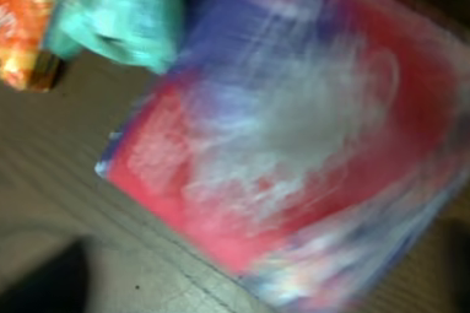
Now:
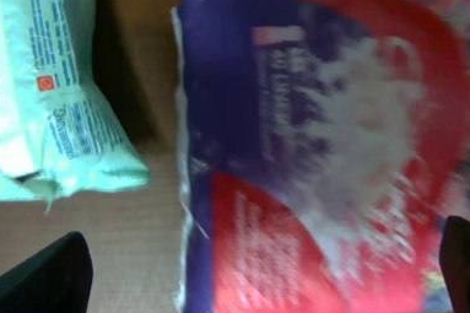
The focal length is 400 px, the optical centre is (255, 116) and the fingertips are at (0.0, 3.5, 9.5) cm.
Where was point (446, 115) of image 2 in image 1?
[392, 150]
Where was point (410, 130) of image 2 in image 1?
[353, 138]
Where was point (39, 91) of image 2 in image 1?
out of view
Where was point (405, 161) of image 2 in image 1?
[331, 159]
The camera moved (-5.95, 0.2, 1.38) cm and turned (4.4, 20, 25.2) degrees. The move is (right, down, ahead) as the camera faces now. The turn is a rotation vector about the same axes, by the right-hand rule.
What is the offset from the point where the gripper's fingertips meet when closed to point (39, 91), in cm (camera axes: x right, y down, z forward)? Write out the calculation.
Same point in image 1: out of view, so can't triangulate
Depth by eye ≈ 14.2 cm
Right of the camera = (x - centre x) * depth / focal length = (39 - 255) * 14.2 / 400 = -7.7 cm
Down from the camera = (y - centre y) * depth / focal length = (91 - 116) * 14.2 / 400 = -0.9 cm
Offset = (right, down, depth) - fingertips = (-7.7, -0.9, 14.2) - (0.0, 3.5, 9.5) = (-7.7, -4.4, 4.7) cm
Between the fingers? no
